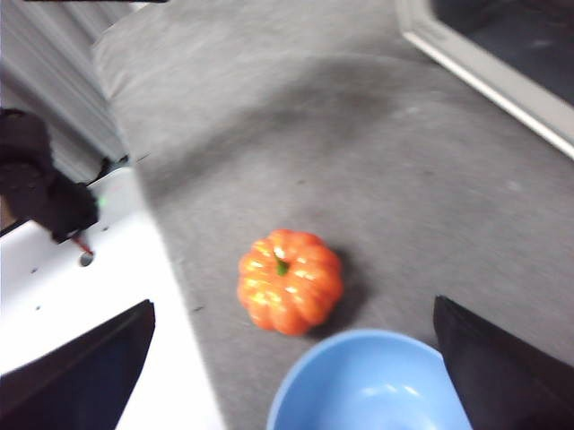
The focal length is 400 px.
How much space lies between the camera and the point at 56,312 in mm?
419

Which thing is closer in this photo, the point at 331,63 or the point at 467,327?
the point at 467,327

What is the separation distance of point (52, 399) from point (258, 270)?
9.40 inches

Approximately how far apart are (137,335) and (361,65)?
1.386 feet

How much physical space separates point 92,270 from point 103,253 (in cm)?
2.0

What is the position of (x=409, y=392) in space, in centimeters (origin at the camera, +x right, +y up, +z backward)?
(8.1, -12.6, -28.5)

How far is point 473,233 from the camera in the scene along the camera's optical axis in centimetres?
33.0

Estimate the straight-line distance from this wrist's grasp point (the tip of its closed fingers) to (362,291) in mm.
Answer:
222

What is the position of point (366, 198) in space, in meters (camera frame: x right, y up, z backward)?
(0.067, 0.014, -0.376)

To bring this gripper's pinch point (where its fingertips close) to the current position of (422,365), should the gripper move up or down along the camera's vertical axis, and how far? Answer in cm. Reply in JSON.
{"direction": "down", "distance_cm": 7.1}

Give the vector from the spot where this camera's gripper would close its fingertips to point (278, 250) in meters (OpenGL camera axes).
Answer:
(-0.013, 0.001, -0.195)

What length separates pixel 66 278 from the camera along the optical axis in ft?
1.433

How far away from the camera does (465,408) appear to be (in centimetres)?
10.6

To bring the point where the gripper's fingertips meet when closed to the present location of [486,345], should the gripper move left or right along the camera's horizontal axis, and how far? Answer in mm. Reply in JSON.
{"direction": "right", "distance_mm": 43}

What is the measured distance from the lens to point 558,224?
0.313 metres

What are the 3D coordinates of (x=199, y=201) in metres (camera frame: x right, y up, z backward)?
(-0.102, 0.014, -0.436)

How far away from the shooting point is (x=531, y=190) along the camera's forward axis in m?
0.333

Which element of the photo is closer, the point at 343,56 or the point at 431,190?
the point at 431,190

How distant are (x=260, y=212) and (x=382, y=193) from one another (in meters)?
0.121

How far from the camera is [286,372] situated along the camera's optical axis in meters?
0.322

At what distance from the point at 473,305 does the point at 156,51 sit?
54.9 centimetres

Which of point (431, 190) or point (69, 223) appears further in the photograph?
point (69, 223)

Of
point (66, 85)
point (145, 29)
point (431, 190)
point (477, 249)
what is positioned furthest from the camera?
point (66, 85)

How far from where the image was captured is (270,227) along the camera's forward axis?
39.2 cm

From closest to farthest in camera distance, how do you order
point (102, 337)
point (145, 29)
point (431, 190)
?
1. point (102, 337)
2. point (431, 190)
3. point (145, 29)

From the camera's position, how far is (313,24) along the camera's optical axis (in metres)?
0.524

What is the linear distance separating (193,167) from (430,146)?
257 mm
